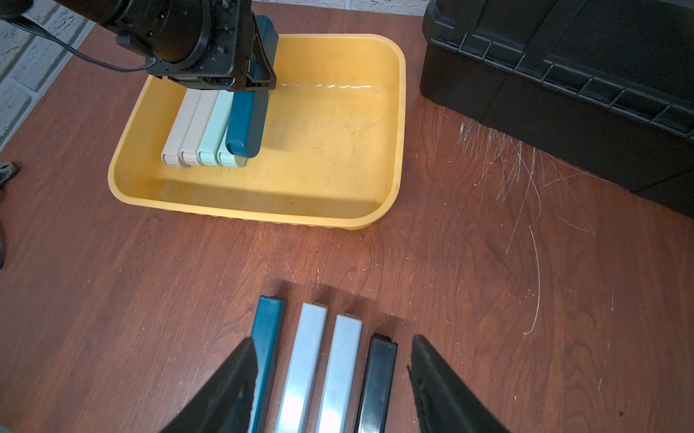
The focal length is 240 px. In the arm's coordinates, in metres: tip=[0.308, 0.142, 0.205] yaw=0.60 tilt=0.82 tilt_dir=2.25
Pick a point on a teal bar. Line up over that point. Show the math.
Teal bar: pixel (271, 305)
Where the gripper would land: (353, 326)
Offset right in the picture ≈ -0.088 m
Offset up in the picture ≈ 0.018 m
Picture right, in the arm's axes = (cos(yaw), sin(yaw)) = (cos(0.60), sin(0.60)) = (0.825, 0.565)
Picture up, in the arm's axes = (-sin(yaw), cos(yaw)) = (-0.565, 0.825)
Move = offset right * picture right + offset up * picture up = -0.088 * (0.825, 0.565) + 0.018 * (-0.565, 0.825) = (-0.083, -0.035) m
Target = tip + move = (0.308, 0.142) + (-0.083, -0.035) = (0.225, 0.107) m
Length of the move = sqrt((-0.083)^2 + (-0.035)^2) = 0.090 m
Lined up before the move (within 0.02 m)? 0.090 >= 0.02, so no
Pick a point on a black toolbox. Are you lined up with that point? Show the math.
Black toolbox: pixel (572, 74)
Where the gripper would land: (353, 326)
Offset right in the picture ≈ 0.208 m
Offset up in the picture ≈ 0.205 m
Picture right, in the arm's axes = (cos(yaw), sin(yaw)) = (cos(0.60), sin(0.60)) = (0.825, 0.565)
Picture up, in the arm's axes = (-sin(yaw), cos(yaw)) = (-0.565, 0.825)
Move = offset right * picture right + offset up * picture up = 0.208 * (0.825, 0.565) + 0.205 * (-0.565, 0.825) = (0.056, 0.287) m
Target = tip + move = (0.308, 0.142) + (0.056, 0.287) = (0.364, 0.429) m
Length of the move = sqrt(0.056^2 + 0.287^2) = 0.292 m
Lined up (within 0.02 m)? 0.292 >= 0.02, so no
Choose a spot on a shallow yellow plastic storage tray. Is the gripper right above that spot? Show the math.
Shallow yellow plastic storage tray: pixel (321, 176)
Where the gripper would land: (353, 326)
Offset right in the picture ≈ -0.042 m
Offset up in the picture ≈ 0.176 m
Picture right, in the arm's axes = (cos(yaw), sin(yaw)) = (cos(0.60), sin(0.60)) = (0.825, 0.565)
Picture up, in the arm's axes = (-sin(yaw), cos(yaw)) = (-0.565, 0.825)
Move = offset right * picture right + offset up * picture up = -0.042 * (0.825, 0.565) + 0.176 * (-0.565, 0.825) = (-0.134, 0.121) m
Target = tip + move = (0.308, 0.142) + (-0.134, 0.121) = (0.174, 0.263) m
Length of the move = sqrt((-0.134)^2 + 0.121^2) = 0.181 m
Lined up (within 0.02 m)? 0.181 >= 0.02, so no
